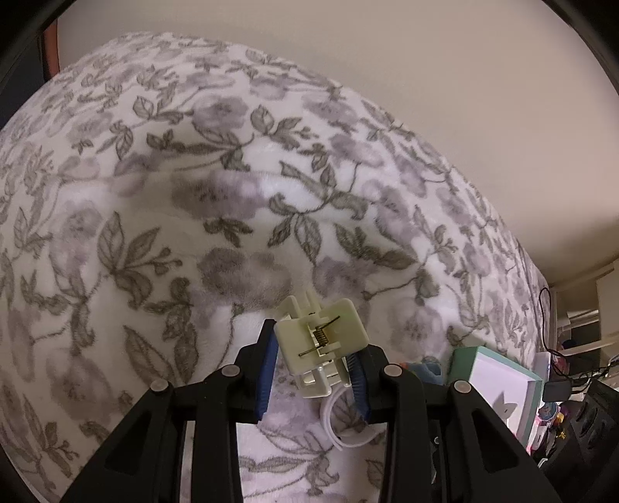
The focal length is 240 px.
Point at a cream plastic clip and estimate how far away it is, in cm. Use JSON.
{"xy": [314, 339], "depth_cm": 9.5}
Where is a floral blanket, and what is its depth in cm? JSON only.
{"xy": [181, 184], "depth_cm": 15.8}
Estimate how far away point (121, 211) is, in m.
0.14
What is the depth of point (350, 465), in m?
0.14
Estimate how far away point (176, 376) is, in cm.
12.4
